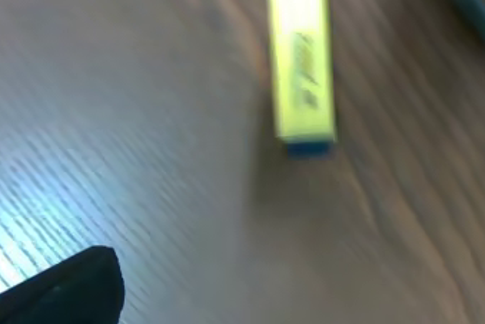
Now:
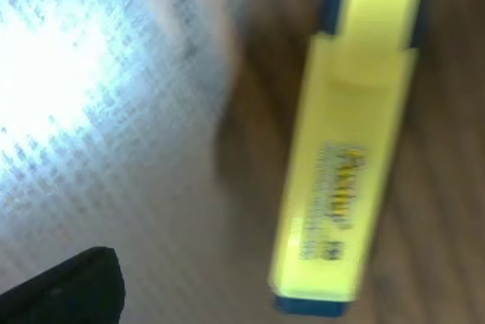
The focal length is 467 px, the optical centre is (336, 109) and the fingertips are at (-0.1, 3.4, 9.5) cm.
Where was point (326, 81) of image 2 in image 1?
out of view
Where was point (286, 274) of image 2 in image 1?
[285, 120]
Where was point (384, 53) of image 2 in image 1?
out of view
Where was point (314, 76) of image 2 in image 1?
out of view
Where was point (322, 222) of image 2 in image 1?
[298, 81]
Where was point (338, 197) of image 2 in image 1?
[303, 63]
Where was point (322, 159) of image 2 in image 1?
[289, 42]
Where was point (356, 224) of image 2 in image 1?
[320, 81]
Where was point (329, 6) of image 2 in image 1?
out of view
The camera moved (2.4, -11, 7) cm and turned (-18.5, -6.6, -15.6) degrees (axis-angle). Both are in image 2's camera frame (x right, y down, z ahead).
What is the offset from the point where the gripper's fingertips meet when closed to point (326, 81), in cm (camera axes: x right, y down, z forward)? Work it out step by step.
Same point in image 1: out of view, so can't triangulate
Depth by eye ≈ 11.5 cm
Right of the camera = (x - centre x) * depth / focal length = (326 - 336) * 11.5 / 467 = -0.2 cm
Down from the camera = (y - centre y) * depth / focal length = (81 - 109) * 11.5 / 467 = -0.7 cm
From the fingertips = (right, down, depth) - fingertips = (-0.2, -0.7, 11.5) - (-0.1, 3.4, 9.5) = (-0.1, -4.1, 2.0) cm
Would closing now pinch that exact spot? no
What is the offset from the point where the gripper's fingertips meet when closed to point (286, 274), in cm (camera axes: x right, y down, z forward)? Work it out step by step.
Same point in image 1: (285, 120)
Lens distortion: small
Corrected for the turn = (285, 120) rotated by (18.5, 6.6, 15.6) degrees = (358, -41)
Parallax in y = -41 - 274 = -315 px
Pixels from centre = -41 - 109 = -150 px
Depth = (focal length * move down - pixels from centre * move ahead) / parallax = (467 * (-11) - (-150) * 7) / (-315) = (-5137 - (-1050)) / (-315) = -4087 / (-315) = 13.0 cm
Right of the camera = (x - centre x) * depth / focal length = (286 - 336) * 13.0 / 467 = -1.4 cm
Down from the camera = (y - centre y) * depth / focal length = (274 - 109) * 13.0 / 467 = 4.6 cm
From the fingertips = (right, down, depth) - fingertips = (-1.4, 4.6, 13.0) - (-0.1, 3.4, 9.5) = (-1.3, 1.2, 3.5) cm
Would closing now pinch that exact spot? no
